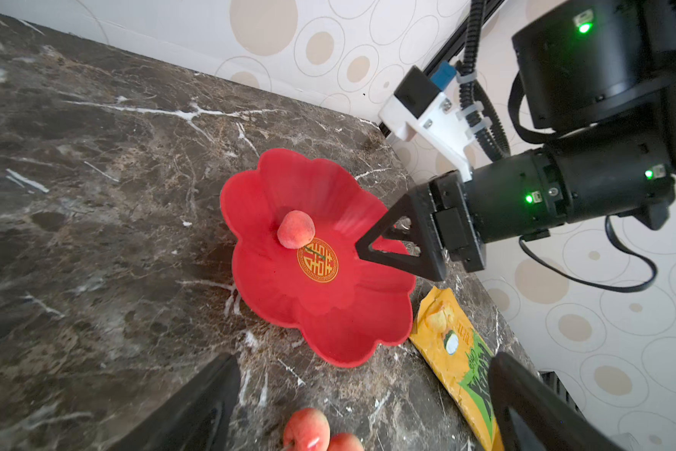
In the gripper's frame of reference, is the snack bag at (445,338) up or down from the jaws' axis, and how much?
22.4 cm down
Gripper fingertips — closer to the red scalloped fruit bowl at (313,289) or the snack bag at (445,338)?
red scalloped fruit bowl
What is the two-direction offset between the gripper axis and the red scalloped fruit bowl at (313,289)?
5.7 cm left, 11.5 cm down
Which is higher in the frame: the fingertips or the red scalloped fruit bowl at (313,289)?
the red scalloped fruit bowl at (313,289)
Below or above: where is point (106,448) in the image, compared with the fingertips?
below
